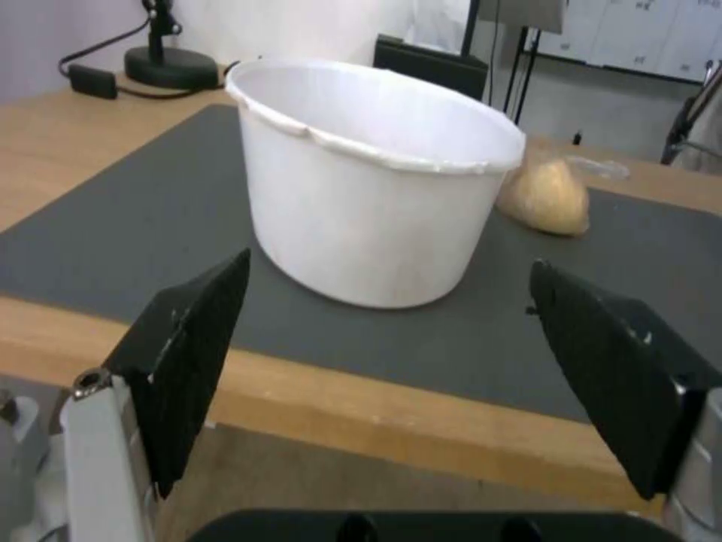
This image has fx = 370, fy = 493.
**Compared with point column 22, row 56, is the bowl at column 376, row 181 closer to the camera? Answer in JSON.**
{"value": true}

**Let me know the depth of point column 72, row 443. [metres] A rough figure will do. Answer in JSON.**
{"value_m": 0.06}

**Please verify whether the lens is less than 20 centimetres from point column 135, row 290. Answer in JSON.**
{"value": false}

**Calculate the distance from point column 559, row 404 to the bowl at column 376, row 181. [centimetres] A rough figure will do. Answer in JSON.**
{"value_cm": 16}

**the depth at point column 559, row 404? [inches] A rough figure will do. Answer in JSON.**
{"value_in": 9}

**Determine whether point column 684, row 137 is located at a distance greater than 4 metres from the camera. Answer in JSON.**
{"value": false}

